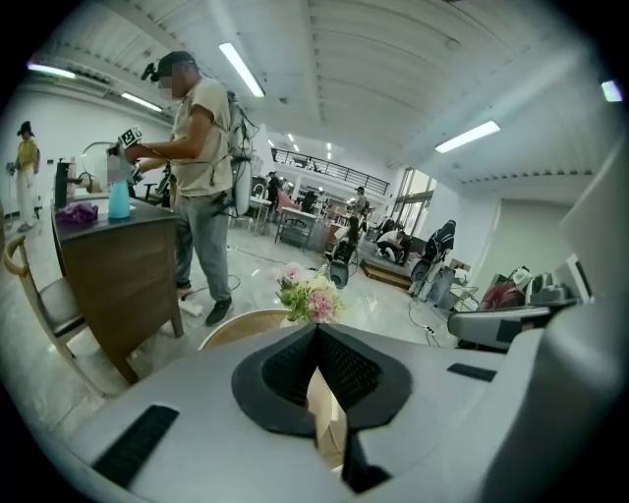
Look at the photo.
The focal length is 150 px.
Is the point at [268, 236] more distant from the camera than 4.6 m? no
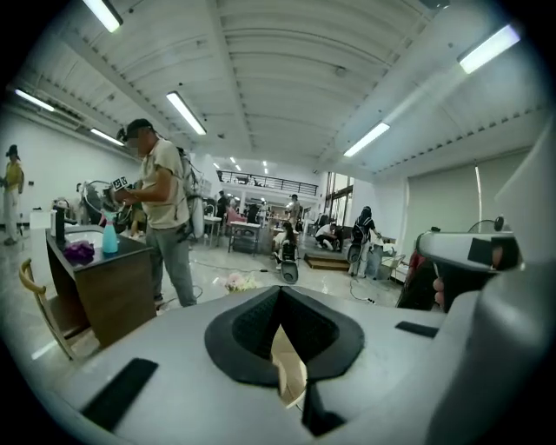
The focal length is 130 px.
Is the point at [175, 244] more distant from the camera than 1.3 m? no
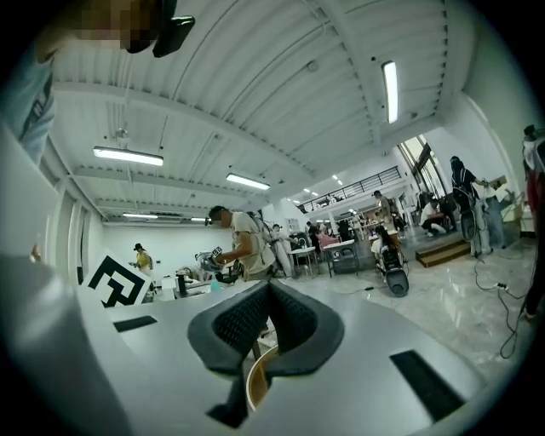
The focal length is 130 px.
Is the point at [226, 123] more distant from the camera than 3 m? no
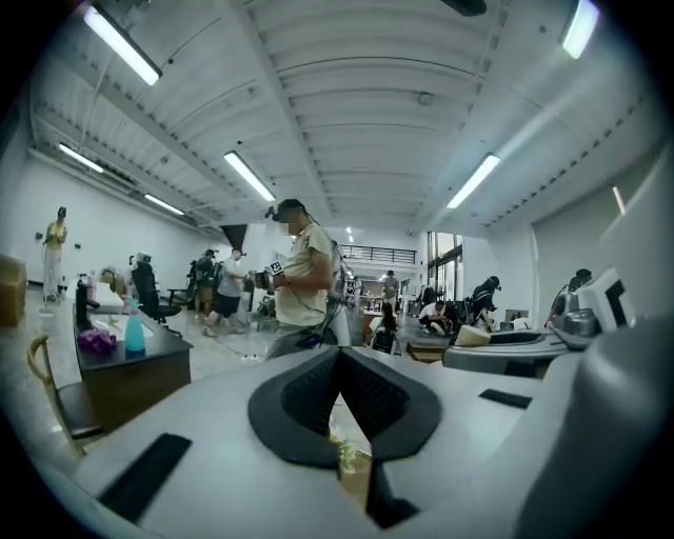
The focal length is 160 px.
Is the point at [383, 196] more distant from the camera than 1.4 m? yes
